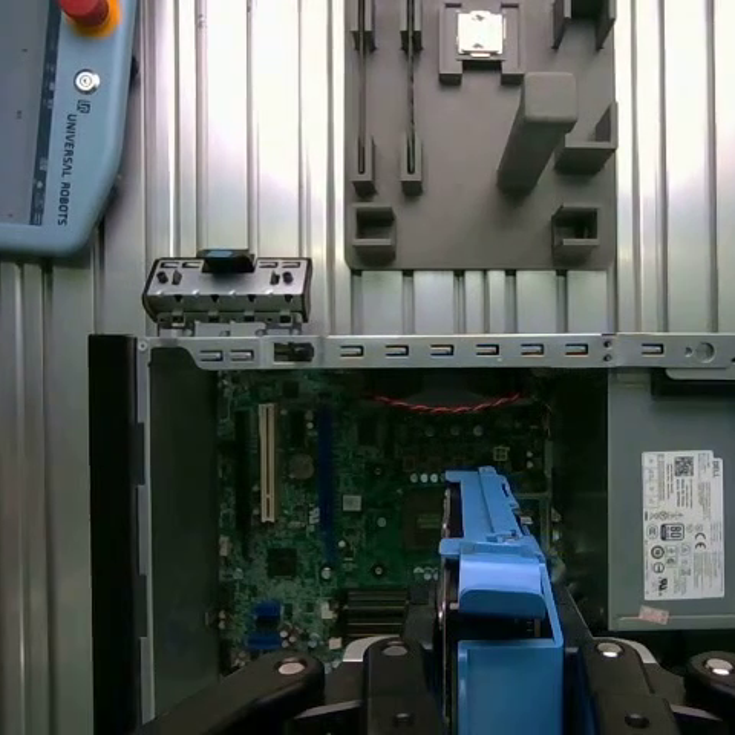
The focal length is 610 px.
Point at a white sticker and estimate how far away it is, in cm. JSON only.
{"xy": [683, 481], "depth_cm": 31.3}
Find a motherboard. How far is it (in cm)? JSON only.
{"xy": [333, 466], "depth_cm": 44.8}
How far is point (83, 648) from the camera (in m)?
0.465
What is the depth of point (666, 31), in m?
0.471
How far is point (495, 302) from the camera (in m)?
0.466
